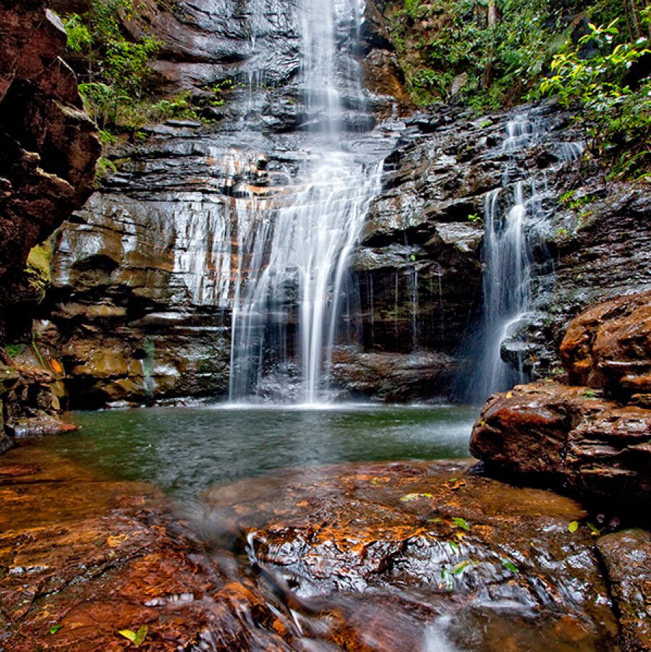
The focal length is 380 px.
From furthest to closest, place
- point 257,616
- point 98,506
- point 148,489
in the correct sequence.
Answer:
1. point 148,489
2. point 98,506
3. point 257,616

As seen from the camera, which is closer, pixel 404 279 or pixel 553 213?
pixel 553 213

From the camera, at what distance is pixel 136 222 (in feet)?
35.8

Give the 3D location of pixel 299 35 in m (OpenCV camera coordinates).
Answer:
(-1.44, -15.86, 20.83)

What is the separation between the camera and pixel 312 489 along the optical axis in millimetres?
3252

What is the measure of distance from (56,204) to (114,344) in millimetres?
5472

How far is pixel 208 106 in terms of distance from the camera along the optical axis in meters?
17.5

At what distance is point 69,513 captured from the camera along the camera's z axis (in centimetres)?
264

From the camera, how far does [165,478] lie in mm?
3799

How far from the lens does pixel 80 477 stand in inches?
143

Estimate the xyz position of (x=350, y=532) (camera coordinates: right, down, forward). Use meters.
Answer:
(0.15, 1.26, 2.33)

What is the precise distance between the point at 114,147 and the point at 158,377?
9.01 metres

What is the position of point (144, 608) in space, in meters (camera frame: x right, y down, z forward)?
(-0.77, 1.19, 1.61)

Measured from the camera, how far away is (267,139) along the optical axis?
16.9m

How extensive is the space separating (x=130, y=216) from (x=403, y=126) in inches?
507

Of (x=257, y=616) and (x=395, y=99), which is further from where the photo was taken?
(x=395, y=99)

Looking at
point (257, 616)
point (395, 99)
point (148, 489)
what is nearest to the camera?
point (257, 616)

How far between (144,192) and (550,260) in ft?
38.3

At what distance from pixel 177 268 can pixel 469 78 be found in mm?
16300

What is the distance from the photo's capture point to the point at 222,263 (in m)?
11.5

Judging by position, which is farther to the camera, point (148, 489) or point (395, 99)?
point (395, 99)

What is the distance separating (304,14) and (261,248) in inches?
695

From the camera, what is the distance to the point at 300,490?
10.6ft
